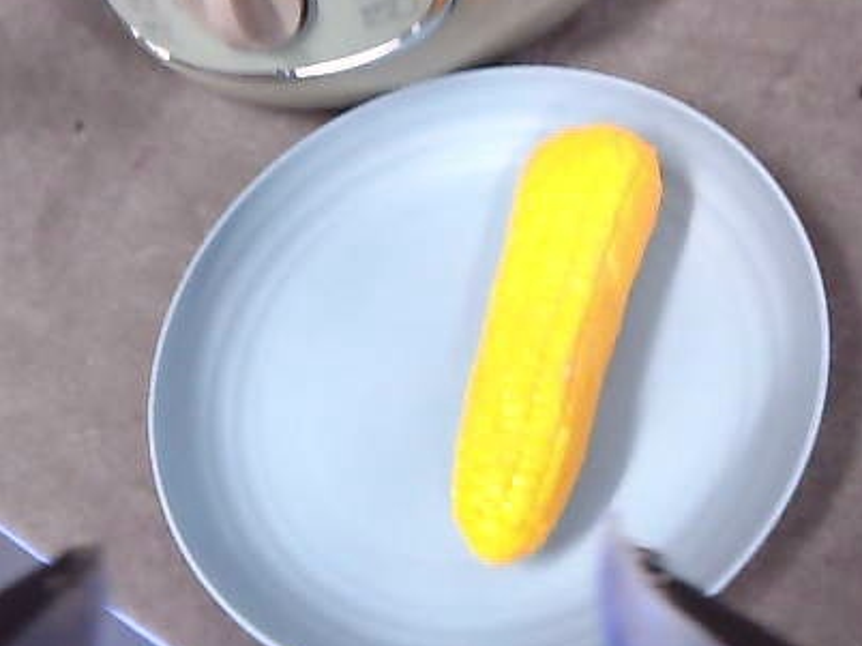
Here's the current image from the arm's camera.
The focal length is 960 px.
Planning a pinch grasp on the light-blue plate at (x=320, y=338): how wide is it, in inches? 7.7 in
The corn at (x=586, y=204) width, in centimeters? 3.5 cm
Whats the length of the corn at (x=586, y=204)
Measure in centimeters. 12.9 cm
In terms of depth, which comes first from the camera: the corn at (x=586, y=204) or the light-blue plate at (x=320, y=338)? The corn
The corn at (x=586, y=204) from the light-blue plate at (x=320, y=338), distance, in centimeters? 10.1 cm
